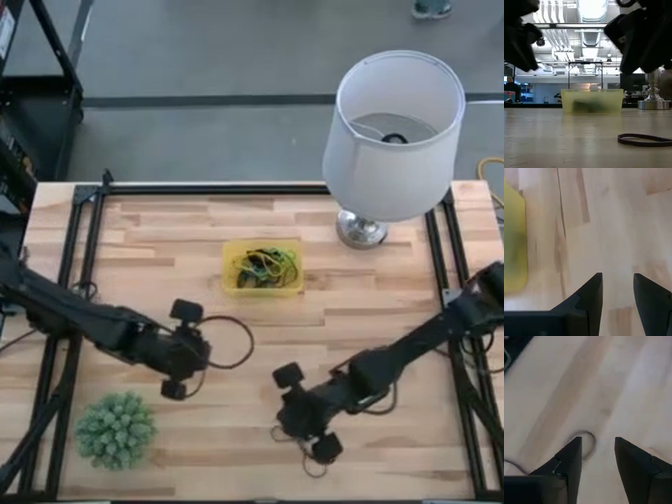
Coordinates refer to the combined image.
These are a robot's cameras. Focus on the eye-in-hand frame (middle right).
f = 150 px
The gap between the jaw tips and the bin @ <505, 247> is about 18 centimetres.
